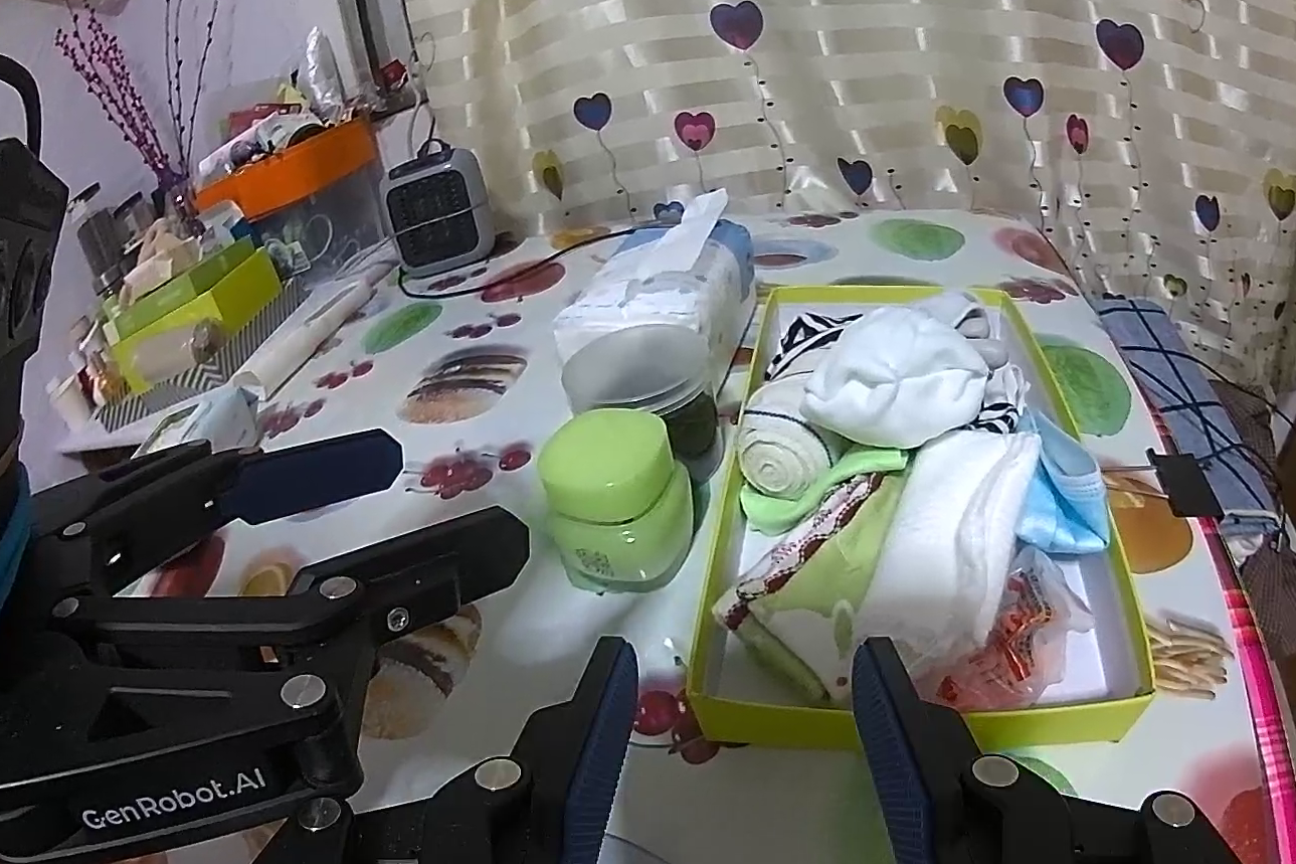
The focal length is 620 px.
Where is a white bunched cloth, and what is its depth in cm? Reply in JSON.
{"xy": [895, 393], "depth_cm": 19.9}
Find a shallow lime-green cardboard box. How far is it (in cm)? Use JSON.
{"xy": [718, 579], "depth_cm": 22.1}
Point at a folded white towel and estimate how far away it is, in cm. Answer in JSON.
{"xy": [965, 529], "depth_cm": 19.1}
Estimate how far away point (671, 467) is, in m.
0.237
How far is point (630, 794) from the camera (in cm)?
19.0
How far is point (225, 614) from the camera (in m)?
0.074
